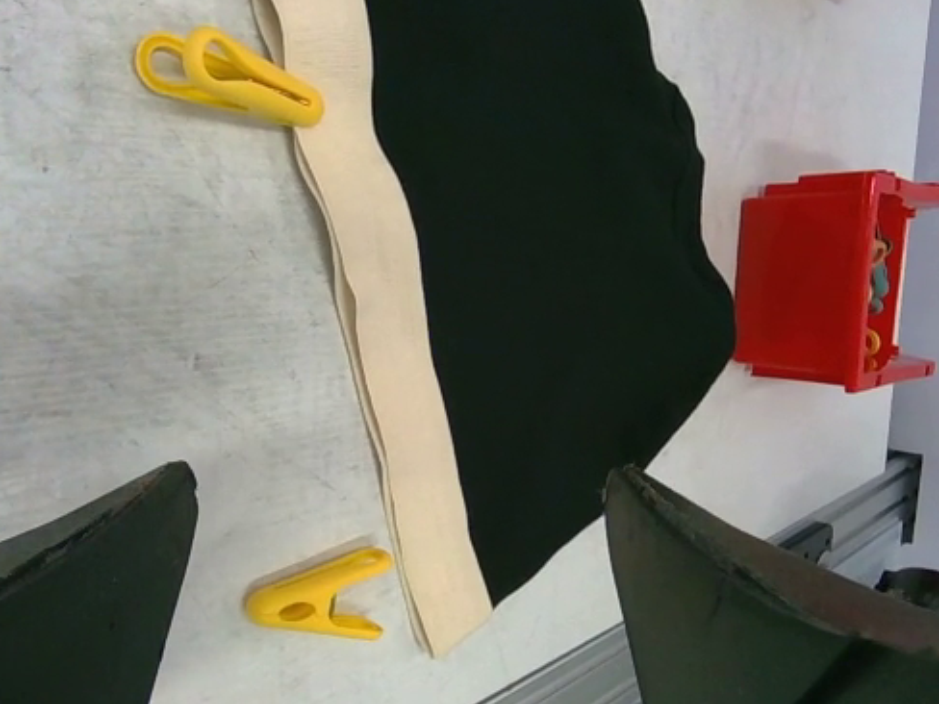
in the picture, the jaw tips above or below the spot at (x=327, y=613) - above
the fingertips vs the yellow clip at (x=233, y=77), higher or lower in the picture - lower
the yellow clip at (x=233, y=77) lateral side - left
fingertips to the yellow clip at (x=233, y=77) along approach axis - 5.3 in
